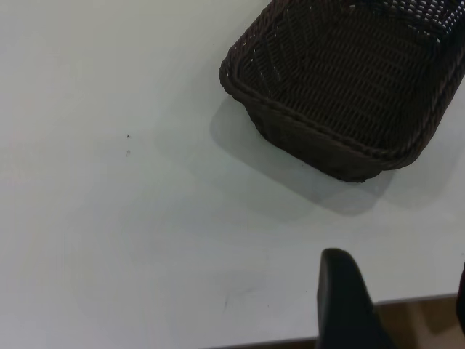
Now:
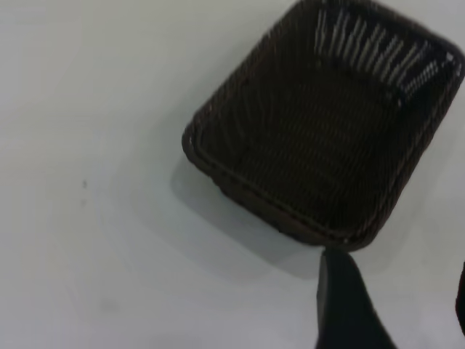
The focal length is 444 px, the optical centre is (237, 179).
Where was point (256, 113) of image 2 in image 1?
[290, 55]
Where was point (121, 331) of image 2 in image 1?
[170, 266]
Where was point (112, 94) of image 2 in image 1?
[150, 52]
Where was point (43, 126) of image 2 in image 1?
[87, 84]
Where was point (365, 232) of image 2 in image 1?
[409, 149]
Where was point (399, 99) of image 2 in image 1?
[438, 36]
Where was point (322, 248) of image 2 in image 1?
[366, 184]
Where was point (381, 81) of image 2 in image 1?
[418, 17]
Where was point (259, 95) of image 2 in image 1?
[293, 36]
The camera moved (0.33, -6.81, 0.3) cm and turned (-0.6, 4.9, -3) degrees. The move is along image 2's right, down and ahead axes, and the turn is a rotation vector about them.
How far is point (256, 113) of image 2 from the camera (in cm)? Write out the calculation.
In image 1: (290, 55)
Lens distortion: small
Without the rotation = (290, 55) rotated by (0.6, -4.9, 3) degrees = (258, 53)
Parallax in y = 53 - 113 = -60 px
Pixels from centre = 53 - 179 = -126 px
Depth = (focal length · move down - pixels from centre · move ahead) / parallax = (444 · (-6.81) - (-126) · 0.3) / (-60) = (-3023.64 - (-37.8)) / (-60) = -2985.84 / (-60) = 49.8 cm
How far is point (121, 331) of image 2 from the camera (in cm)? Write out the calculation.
In image 1: (170, 266)
Lens distortion: small
Without the rotation = (170, 266) rotated by (0.6, -4.9, 3) degrees = (126, 258)
Parallax in y = 258 - 331 = -73 px
Pixels from centre = 258 - 179 = 79 px
Depth = (focal length · move down - pixels from centre · move ahead) / parallax = (444 · (-6.81) - 79 · 0.3) / (-73) = (-3023.64 - 23.7) / (-73) = -3047.34 / (-73) = 41.7 cm
